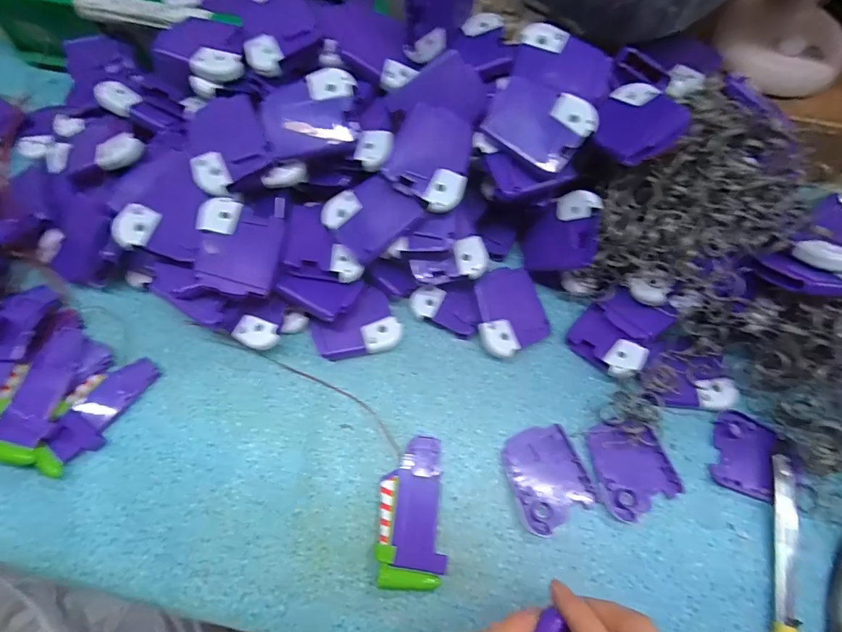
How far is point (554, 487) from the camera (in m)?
0.30
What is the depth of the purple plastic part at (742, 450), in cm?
30.4
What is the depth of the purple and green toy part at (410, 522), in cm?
28.6
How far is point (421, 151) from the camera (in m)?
0.29
